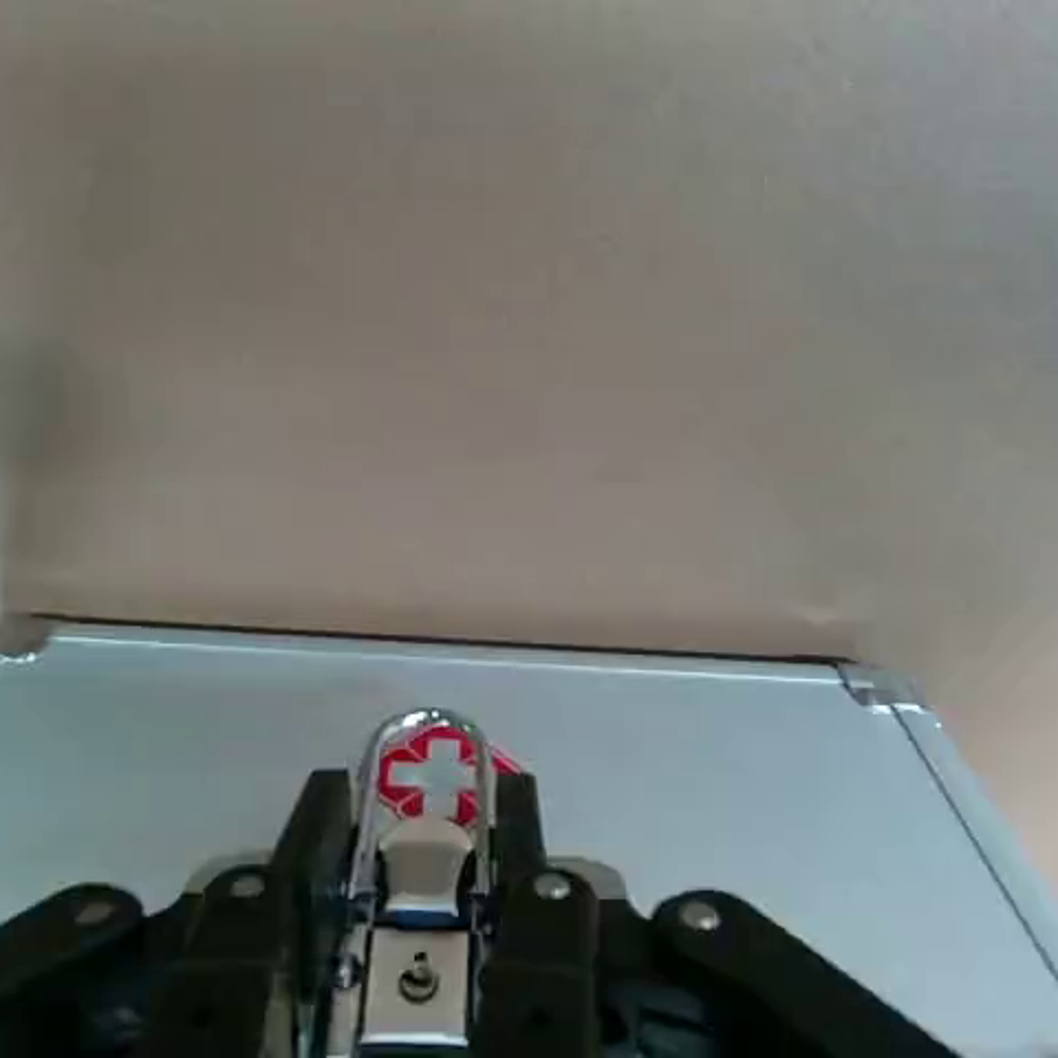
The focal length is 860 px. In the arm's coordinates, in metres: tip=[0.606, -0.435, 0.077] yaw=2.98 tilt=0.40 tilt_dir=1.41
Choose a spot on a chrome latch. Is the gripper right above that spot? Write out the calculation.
Chrome latch: at (428, 761)
Spot straight below the gripper: (425, 818)
Gap right in the picture ≈ 0.000 m
Gap up in the picture ≈ -0.010 m (measured parallel to the ground, though from here the point appears above the landing spot)
Picture right, in the arm's axes = (cos(yaw), sin(yaw)) = (cos(2.98), sin(2.98)) = (-0.987, 0.161)
Picture up, in the arm's axes = (-sin(yaw), cos(yaw)) = (-0.161, -0.987)
Move = gap right · picture right + gap up · picture up = 0.000 · (-0.987, 0.161) + (-0.010) · (-0.161, -0.987) = (0.002, 0.010) m
Target = tip + move = (0.606, -0.435) + (0.002, 0.010) = (0.608, -0.425) m
Distance to move = √(0.002² + 0.010²) = 0.010 m
Lined up (within 0.02 m)? 0.010 < 0.02, so yes
